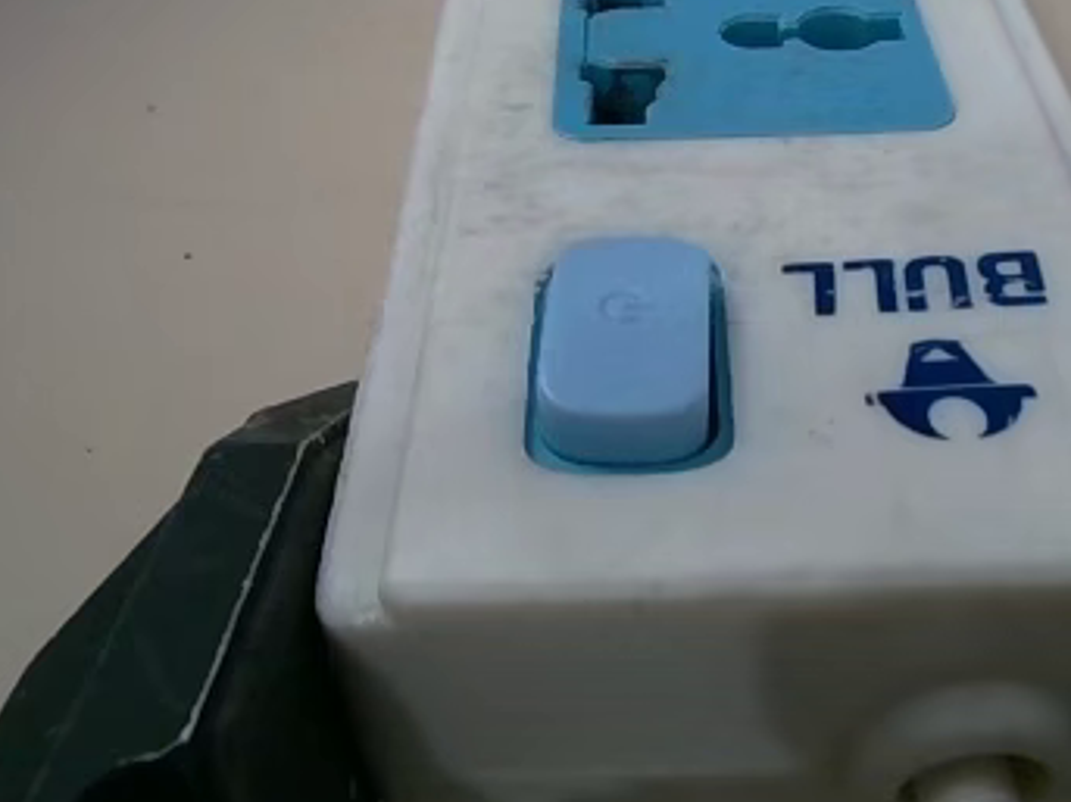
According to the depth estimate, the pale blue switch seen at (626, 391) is 7.2 centimetres from the camera.
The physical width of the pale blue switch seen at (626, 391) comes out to 1.1 centimetres.
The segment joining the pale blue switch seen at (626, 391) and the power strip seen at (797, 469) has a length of 1.1 centimetres.
